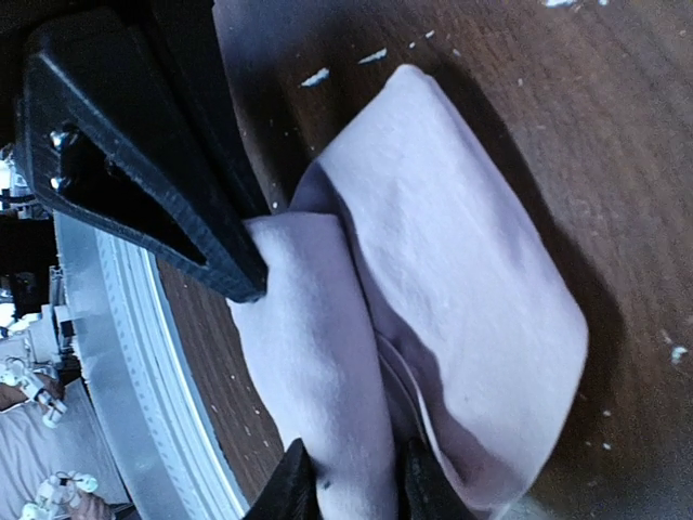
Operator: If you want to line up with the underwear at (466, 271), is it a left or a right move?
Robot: Right!
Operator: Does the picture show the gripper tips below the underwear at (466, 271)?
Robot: Yes.
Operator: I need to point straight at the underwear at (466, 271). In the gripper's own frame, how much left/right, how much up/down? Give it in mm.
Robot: Go 23 millimetres right and 53 millimetres up.
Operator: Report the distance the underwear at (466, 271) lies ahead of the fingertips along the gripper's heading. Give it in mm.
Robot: The underwear at (466, 271) is 7 millimetres ahead.
